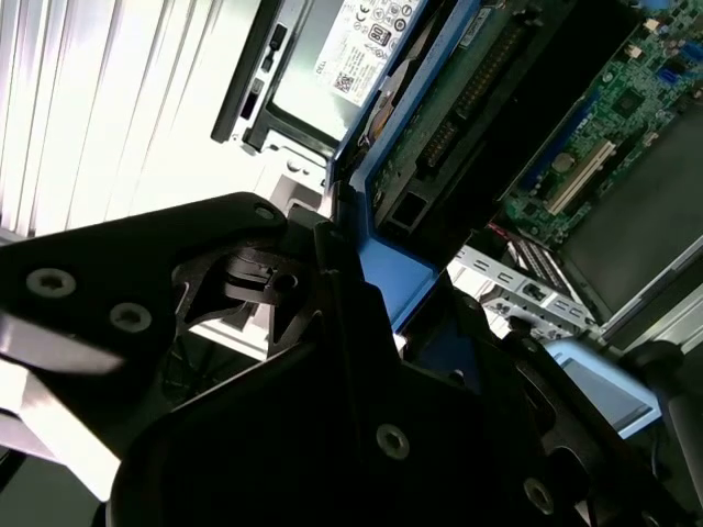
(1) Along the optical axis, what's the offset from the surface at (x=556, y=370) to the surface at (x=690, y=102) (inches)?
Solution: 11.0in
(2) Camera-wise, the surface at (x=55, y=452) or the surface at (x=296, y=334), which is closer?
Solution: The surface at (x=55, y=452)
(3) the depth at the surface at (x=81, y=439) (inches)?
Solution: 2.5in
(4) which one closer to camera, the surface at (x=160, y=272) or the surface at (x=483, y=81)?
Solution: The surface at (x=160, y=272)
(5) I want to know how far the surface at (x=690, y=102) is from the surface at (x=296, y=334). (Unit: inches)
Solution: 18.5in
